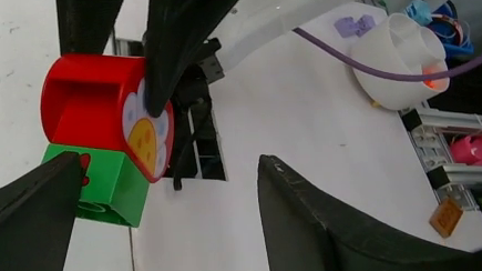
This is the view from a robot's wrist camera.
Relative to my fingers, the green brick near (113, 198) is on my left.
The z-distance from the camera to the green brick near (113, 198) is 5.6 inches.
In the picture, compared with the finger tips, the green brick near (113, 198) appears lower.
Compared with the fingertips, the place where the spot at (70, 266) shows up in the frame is lower.
